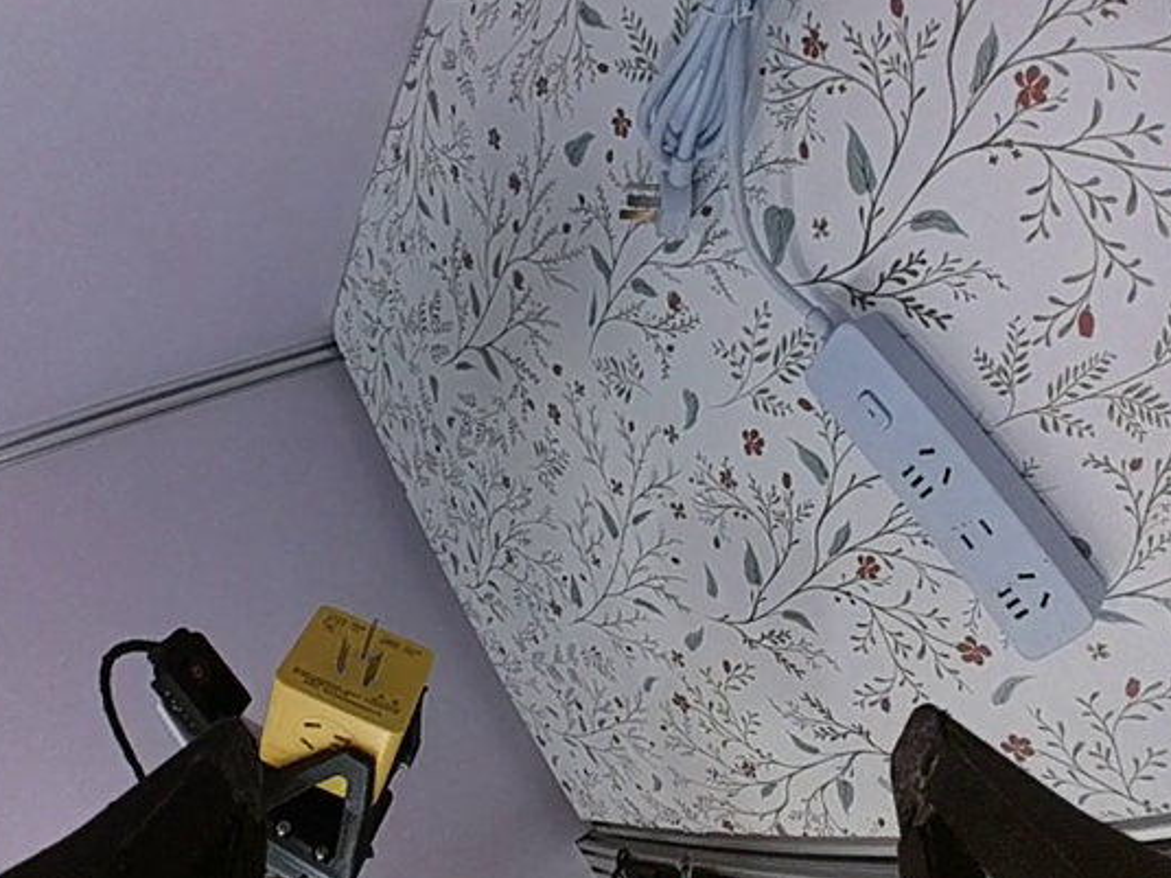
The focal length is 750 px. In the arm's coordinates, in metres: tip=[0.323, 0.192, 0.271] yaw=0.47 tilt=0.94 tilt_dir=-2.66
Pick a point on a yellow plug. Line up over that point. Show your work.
Yellow plug: pixel (349, 686)
Spot straight below the gripper: (1119, 331)
Offset right in the image: about -0.172 m
Offset up in the image: about -0.149 m
Image right, in the arm's axes = (cos(yaw), sin(yaw)) = (cos(0.47), sin(0.47)) = (0.892, 0.453)
Image up, in the arm's axes = (-sin(yaw), cos(yaw)) = (-0.453, 0.892)
Move = offset right * image right + offset up * image up = -0.172 * (0.892, 0.453) + (-0.149) * (-0.453, 0.892) = (-0.086, -0.211) m
Target = tip + move = (0.323, 0.192) + (-0.086, -0.211) = (0.237, -0.019) m
Distance to move = sqrt((-0.086)^2 + (-0.211)^2) = 0.228 m
Lined up before the move (within 0.02 m)? 0.228 >= 0.02, so no
